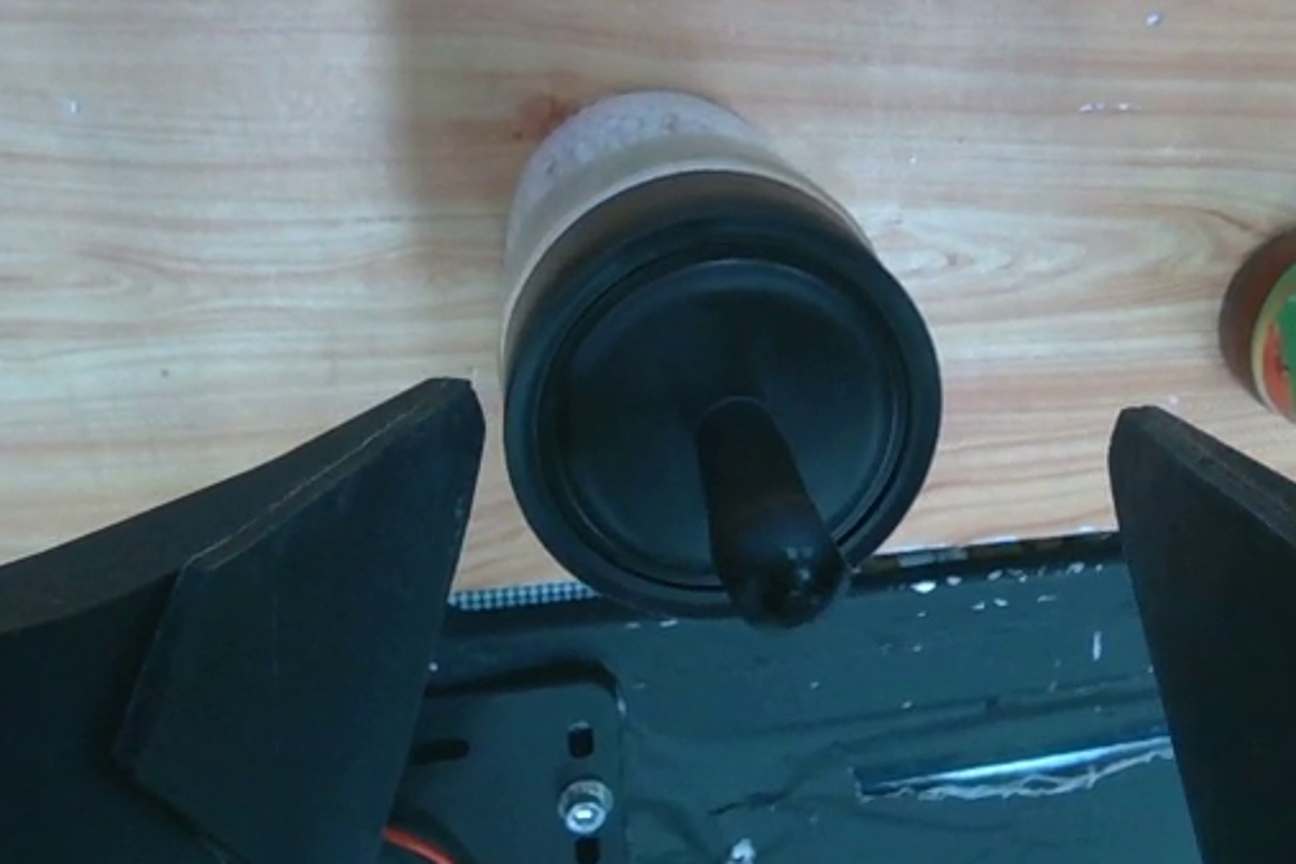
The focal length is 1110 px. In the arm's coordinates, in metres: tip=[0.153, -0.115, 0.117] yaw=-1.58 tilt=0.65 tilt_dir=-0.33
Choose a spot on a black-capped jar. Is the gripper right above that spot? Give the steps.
Black-capped jar: pixel (714, 351)
Going straight down, the gripper lands at: (788, 422)
Offset right in the picture ≈ -0.009 m
Offset up in the picture ≈ 0.010 m
Picture right, in the arm's axes = (cos(yaw), sin(yaw)) = (cos(-1.58), sin(-1.58)) = (-0.009, -1.000)
Picture up, in the arm's axes = (-sin(yaw), cos(yaw)) = (1.000, -0.009)
Move = offset right × picture right + offset up × picture up = -0.009 × (-0.009, -1.000) + 0.010 × (1.000, -0.009) = (0.010, 0.009) m
New position = tip + move = (0.153, -0.115) + (0.010, 0.009) = (0.163, -0.106) m
Length of the move = √(0.010² + 0.009²) = 0.013 m
Lined up (within 0.02 m)? 0.013 < 0.02, so yes
